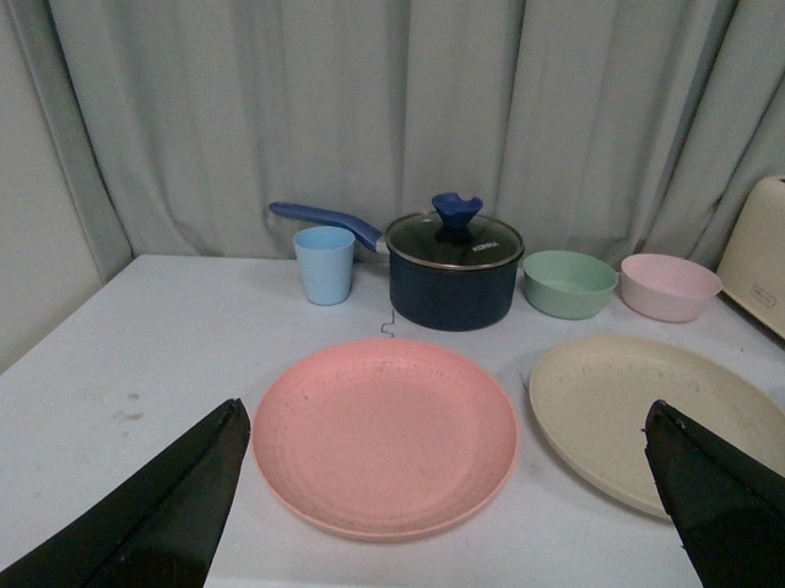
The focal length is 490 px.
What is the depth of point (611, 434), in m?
0.44
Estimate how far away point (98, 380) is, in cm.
50.3
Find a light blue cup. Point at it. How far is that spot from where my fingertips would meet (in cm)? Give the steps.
Where the fingertips would meet: pixel (435, 404), depth ≈ 10.2 cm
Light blue cup: pixel (323, 248), depth ≈ 64.1 cm
Forward = object depth − fingertip depth = 64.1 − 10.2 = 53.9 cm
Right of the fingertips ≈ -9.9 cm
Down from the fingertips ≈ -9.1 cm
Distance = √(forward² + right² + down²) = √(53.9² + (-9.9)² + (-9.1)²) = 55.6 cm
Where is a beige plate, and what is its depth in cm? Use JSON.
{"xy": [595, 386], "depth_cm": 49.6}
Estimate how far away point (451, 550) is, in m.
0.35
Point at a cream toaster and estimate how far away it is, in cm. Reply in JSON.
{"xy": [751, 270], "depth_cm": 61.4}
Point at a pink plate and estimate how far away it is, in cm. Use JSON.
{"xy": [385, 437], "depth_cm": 43.5}
